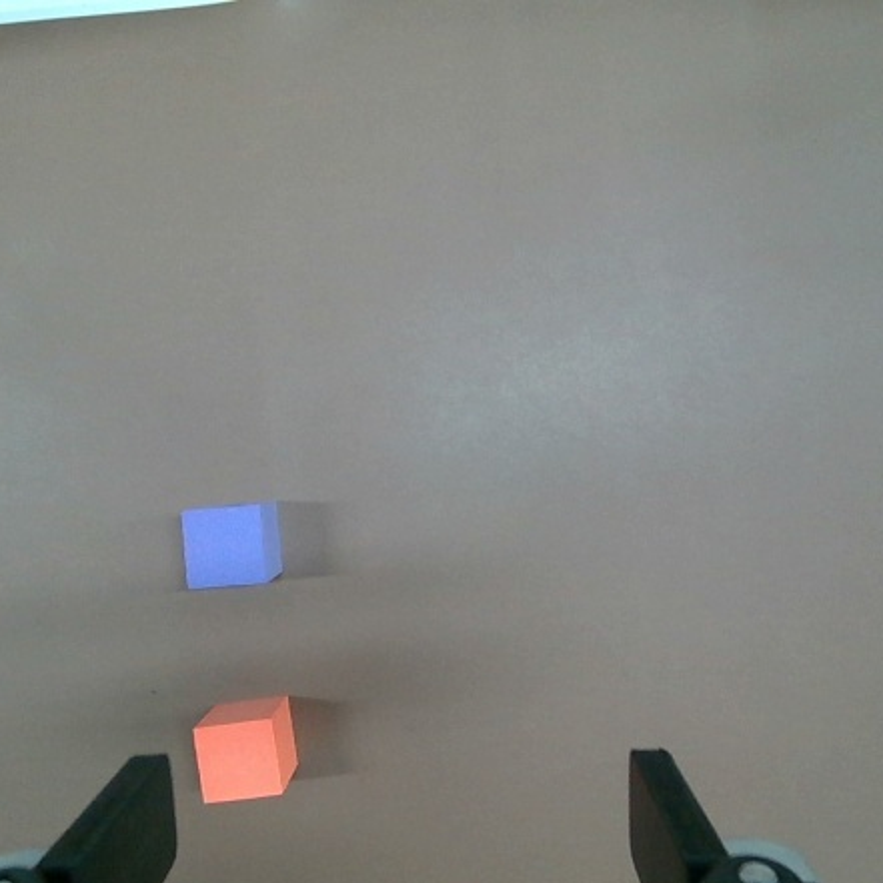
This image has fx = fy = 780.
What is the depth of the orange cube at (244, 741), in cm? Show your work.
True span ≈ 7.5 cm
Edge pixels: (239, 703), (252, 800)
Span in pixels = √((252 - 239)² + (800 - 703)²) = 98 px
Depth = focal length × true span / span in pixels = 780 × 7.5 / 98 = 59.7 cm
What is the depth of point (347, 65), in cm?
62.1
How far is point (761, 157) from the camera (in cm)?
62.5
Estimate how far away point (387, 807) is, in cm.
65.5
